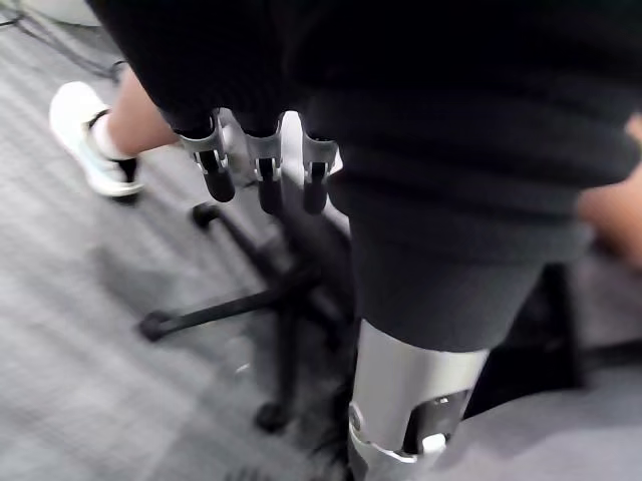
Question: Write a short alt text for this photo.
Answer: A robot's dark-tipped metal fingers and black-sleeved arm hang above a grey office floor, with a wheeled chair base and a person's foot nearby.

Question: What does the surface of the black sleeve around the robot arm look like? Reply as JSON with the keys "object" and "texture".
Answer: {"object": "black sleeve", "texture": "soft horizontal folds"}

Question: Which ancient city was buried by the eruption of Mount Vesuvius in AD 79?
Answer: Pompeii was buried by the eruption of Mount Vesuvius in AD 79.

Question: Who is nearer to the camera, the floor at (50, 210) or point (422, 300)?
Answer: Point (422, 300).

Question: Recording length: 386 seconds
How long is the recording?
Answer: 386 seconds

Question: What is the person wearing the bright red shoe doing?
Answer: The shoe is white, not red.

